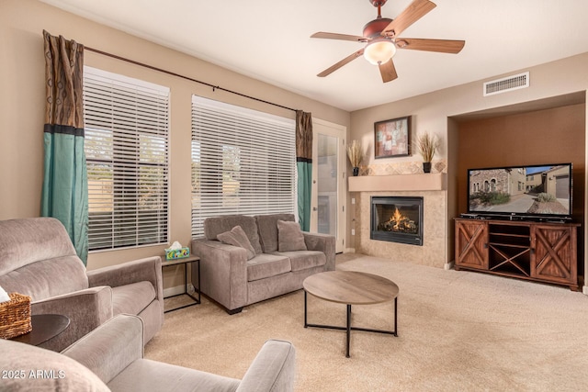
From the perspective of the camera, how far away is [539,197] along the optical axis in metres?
3.70

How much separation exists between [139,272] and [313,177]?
322 centimetres

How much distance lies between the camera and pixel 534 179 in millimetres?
3748

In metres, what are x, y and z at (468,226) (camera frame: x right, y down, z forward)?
(2.62, 0.46, 4.18)

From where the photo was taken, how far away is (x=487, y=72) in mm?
3785

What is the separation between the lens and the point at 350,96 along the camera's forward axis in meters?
4.78

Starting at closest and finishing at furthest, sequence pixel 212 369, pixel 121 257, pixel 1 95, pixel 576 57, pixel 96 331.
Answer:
1. pixel 96 331
2. pixel 212 369
3. pixel 1 95
4. pixel 121 257
5. pixel 576 57

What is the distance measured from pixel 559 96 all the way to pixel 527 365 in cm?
337

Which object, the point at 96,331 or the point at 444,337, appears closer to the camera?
the point at 96,331

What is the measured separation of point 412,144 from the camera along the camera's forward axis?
476 cm

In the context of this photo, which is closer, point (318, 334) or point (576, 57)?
point (318, 334)

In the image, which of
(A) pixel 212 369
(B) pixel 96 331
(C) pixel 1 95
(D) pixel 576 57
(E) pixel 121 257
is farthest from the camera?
(D) pixel 576 57

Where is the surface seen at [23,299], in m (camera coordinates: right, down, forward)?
(-1.09, 0.42, 1.12)

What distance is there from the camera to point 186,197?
3289 millimetres

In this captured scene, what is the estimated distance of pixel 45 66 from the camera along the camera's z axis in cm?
235

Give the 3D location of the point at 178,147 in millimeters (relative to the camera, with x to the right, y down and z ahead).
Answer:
(-1327, -560, 3197)

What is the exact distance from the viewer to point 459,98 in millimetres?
4246

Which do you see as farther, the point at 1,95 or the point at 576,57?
the point at 576,57

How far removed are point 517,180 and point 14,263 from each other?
531 centimetres

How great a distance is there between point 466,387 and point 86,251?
3.08 m

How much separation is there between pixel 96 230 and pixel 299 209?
2.71 metres

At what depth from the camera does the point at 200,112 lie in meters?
3.44

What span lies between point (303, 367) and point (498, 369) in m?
1.29
